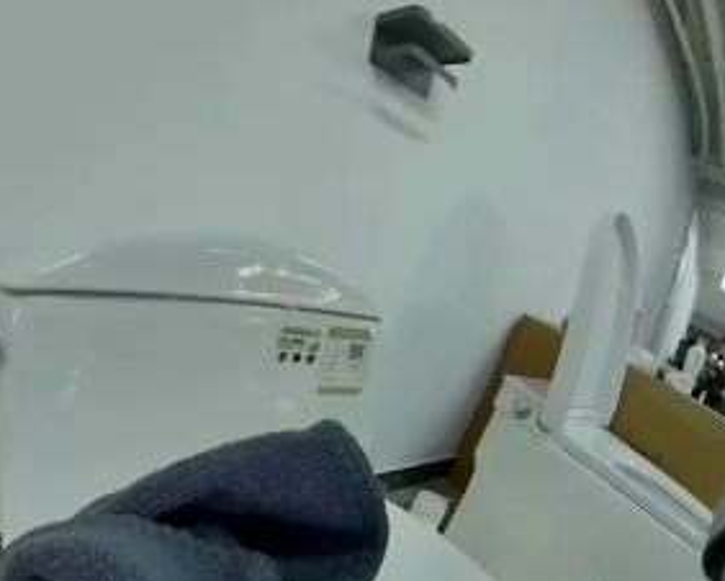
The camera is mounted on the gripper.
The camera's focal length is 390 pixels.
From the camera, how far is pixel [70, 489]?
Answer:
20.1cm
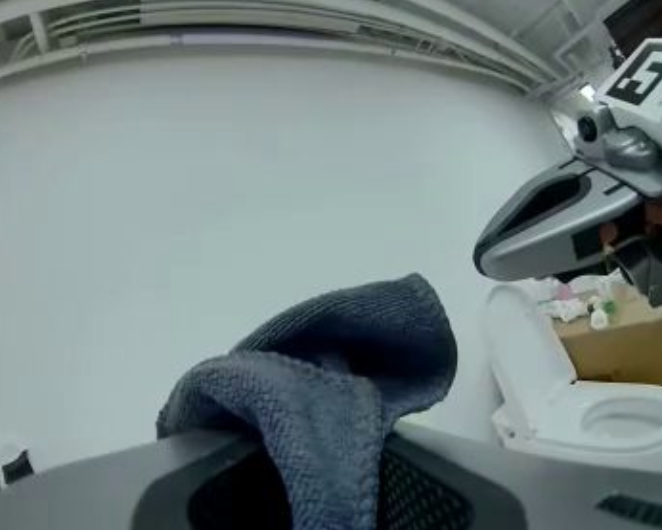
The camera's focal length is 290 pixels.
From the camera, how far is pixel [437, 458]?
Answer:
6.9cm
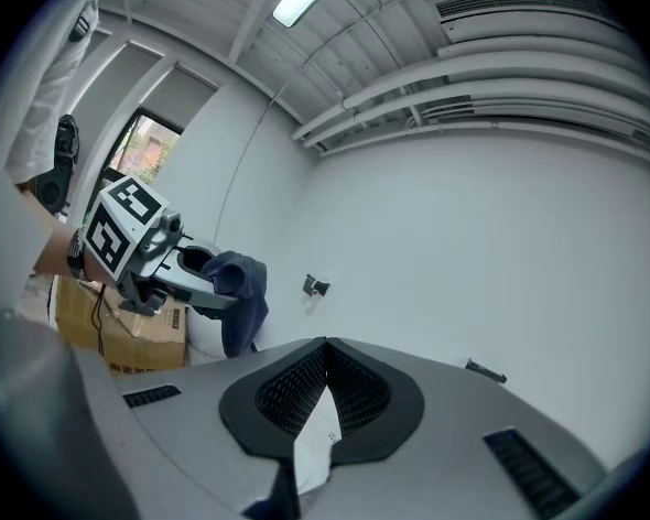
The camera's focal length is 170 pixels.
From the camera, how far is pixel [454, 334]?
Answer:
59.6cm
